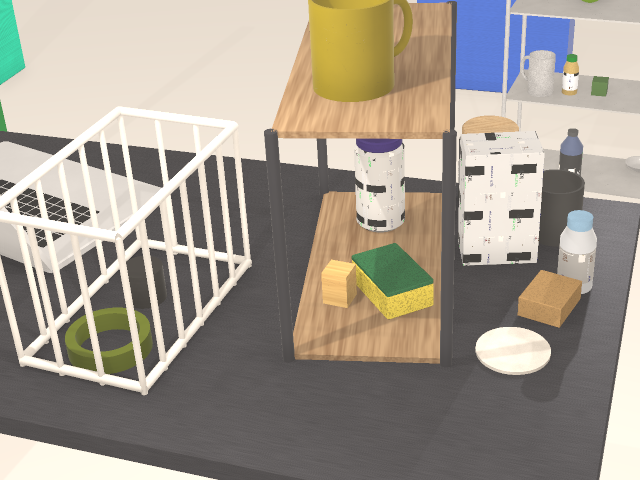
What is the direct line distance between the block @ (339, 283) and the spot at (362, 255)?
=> 0.06 m
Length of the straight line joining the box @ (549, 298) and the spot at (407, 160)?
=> 2.09 m
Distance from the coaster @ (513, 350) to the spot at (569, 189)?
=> 0.31 m
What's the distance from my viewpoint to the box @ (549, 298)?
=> 1.26 m
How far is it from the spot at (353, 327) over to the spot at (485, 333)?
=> 0.16 m
